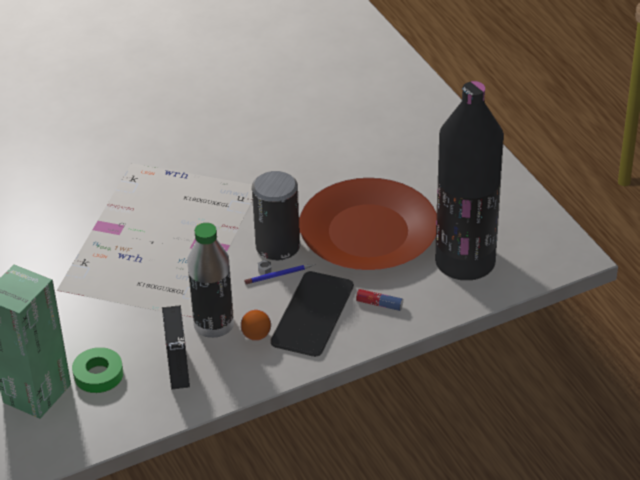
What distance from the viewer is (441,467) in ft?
10.395

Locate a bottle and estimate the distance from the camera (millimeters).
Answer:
(468, 188), 2307 millimeters

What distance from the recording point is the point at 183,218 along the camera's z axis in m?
2.537

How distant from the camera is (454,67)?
4099 mm

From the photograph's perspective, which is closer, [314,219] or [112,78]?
[314,219]

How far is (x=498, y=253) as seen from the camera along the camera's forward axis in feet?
8.085

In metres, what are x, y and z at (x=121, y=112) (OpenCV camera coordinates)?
(-0.321, -0.206, 2.733)

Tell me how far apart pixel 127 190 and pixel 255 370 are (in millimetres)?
435

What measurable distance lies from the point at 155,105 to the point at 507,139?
1.340 meters

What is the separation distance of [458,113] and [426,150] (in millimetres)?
380

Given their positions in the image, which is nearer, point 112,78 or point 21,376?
point 21,376

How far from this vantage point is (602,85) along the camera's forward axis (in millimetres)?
4033

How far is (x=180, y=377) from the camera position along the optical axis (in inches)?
89.12

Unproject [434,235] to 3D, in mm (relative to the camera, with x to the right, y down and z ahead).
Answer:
(167, -7, 2467)

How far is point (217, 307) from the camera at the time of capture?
231.2 cm

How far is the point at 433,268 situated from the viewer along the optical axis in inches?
96.20

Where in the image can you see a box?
[175,347]

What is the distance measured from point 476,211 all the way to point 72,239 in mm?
609

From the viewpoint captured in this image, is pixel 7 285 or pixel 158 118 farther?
pixel 158 118
